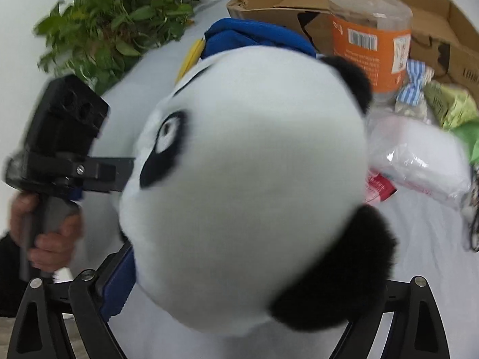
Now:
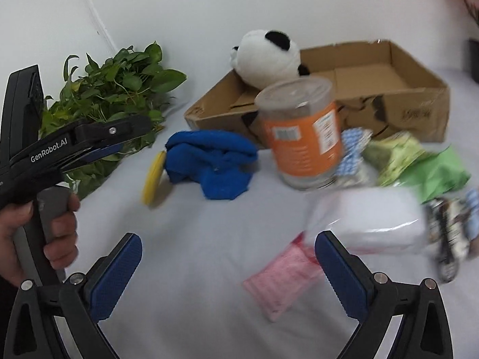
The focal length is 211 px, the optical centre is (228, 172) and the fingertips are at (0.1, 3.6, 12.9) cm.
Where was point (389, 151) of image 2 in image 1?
[452, 99]
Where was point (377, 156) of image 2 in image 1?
[434, 98]
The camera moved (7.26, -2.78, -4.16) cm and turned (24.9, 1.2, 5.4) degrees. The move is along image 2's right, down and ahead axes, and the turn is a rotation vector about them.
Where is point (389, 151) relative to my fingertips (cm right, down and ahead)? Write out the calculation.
Match in image 1: (452, 99)
Lens distortion: too large to triangulate
Depth by eye ≈ 17.7 cm
Right of the camera ≈ 17.4 cm
Down from the camera ≈ -2.2 cm
From the fingertips = (right, down, depth) - fingertips = (17.4, -2.2, 17.7) - (0.1, 3.6, 12.9) = (17.3, -5.8, 4.8) cm
If I closed now, would that point be between the fingertips? no
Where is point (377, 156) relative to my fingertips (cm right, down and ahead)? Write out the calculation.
Match in image 1: (434, 98)
Lens distortion: too large to triangulate
Depth by eye ≈ 19.1 cm
Right of the camera ≈ 16.6 cm
Down from the camera ≈ -1.7 cm
From the fingertips = (right, down, depth) - fingertips = (16.6, -1.7, 19.1) - (0.1, 3.6, 12.9) = (16.5, -5.3, 6.2) cm
If I closed now, would that point be between the fingertips? no
